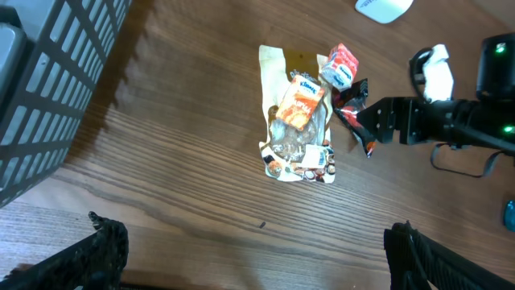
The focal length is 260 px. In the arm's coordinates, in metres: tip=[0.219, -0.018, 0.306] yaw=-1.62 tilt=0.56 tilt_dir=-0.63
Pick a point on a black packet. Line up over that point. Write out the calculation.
Black packet: pixel (349, 100)
Going straight down, the gripper lands at: (189, 168)
Gap right in the image: about 0.275 m
Gap up in the image: about 0.118 m
Image right, in the arm's axes = (cos(yaw), sin(yaw)) = (cos(-1.62), sin(-1.62)) = (-0.049, -0.999)
Image up, in the arm's axes = (-sin(yaw), cos(yaw)) = (0.999, -0.049)
Move = gap right * image right + gap up * image up = 0.275 * (-0.049, -0.999) + 0.118 * (0.999, -0.049) = (0.104, -0.281) m
Target = tip + move = (0.219, -0.018) + (0.104, -0.281) = (0.323, -0.299) m
Distance to move = sqrt(0.104^2 + (-0.281)^2) = 0.300 m
Lined up to begin with (within 0.02 m)? 0.300 >= 0.02, so no
